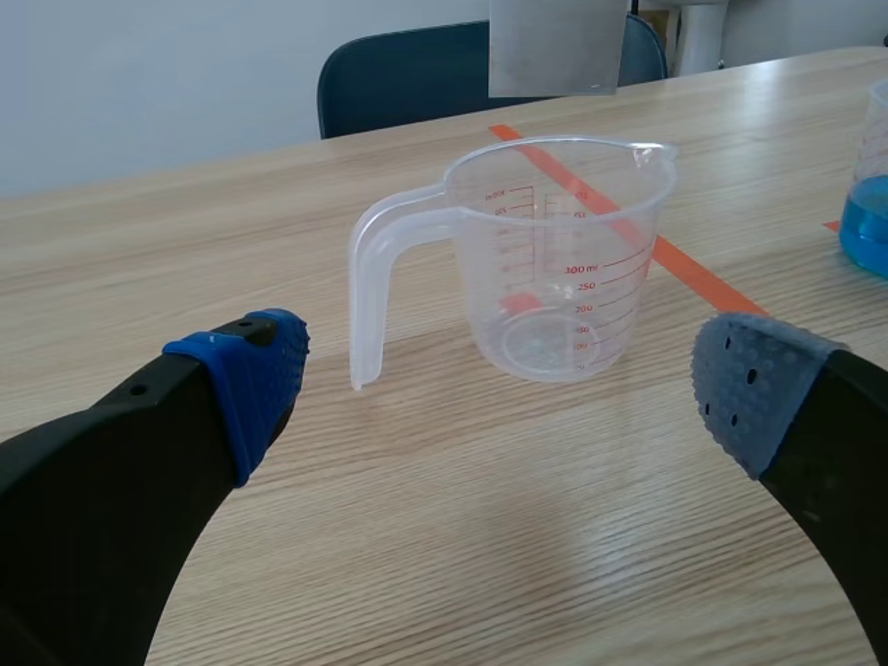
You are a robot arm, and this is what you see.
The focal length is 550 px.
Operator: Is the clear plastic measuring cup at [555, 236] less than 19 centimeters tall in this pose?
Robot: Yep
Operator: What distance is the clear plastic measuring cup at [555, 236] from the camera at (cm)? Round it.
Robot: Approx. 19 centimeters
